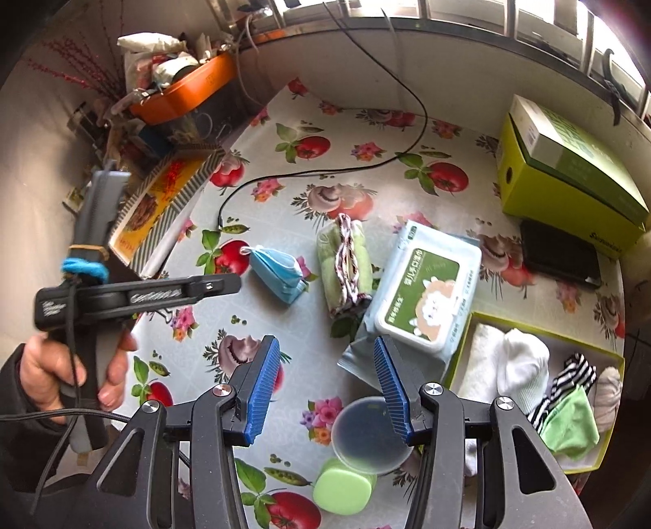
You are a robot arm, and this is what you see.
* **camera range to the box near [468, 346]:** 22 cm
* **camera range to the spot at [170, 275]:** 37 cm
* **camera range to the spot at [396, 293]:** 21 cm
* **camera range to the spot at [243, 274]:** 34 cm
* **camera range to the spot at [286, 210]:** 37 cm
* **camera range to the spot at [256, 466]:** 22 cm
